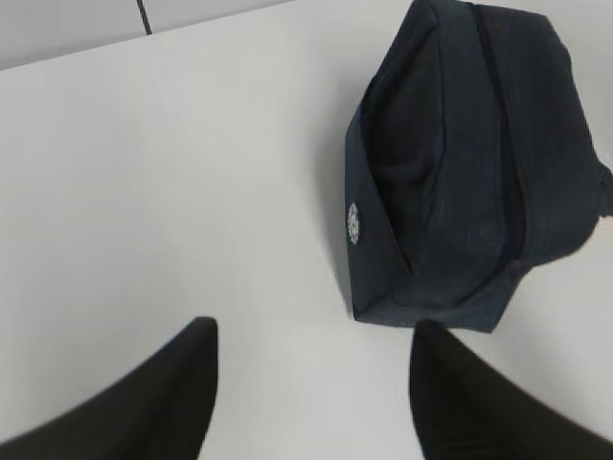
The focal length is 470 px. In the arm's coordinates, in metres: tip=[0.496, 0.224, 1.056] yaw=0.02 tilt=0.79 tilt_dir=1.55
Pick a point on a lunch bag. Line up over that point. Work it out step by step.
Lunch bag: at (460, 163)
Where the gripper would land: (293, 399)
Gap right in the image ≈ 0.093 m
Gap up in the image ≈ 0.122 m
Image right, in the arm's axes = (cos(yaw), sin(yaw)) = (cos(0.02), sin(0.02)) = (1.000, 0.020)
Image up, in the arm's axes = (-sin(yaw), cos(yaw)) = (-0.020, 1.000)
Move = gap right × image right + gap up × image up = 0.093 × (1.000, 0.020) + 0.122 × (-0.020, 1.000) = (0.091, 0.124) m
Target = tip + move = (0.496, 0.224) + (0.091, 0.124) = (0.587, 0.348) m
Distance to move = √(0.091² + 0.124²) = 0.154 m
Already lined up (within 0.02 m)? 0.154 ≥ 0.02, so no
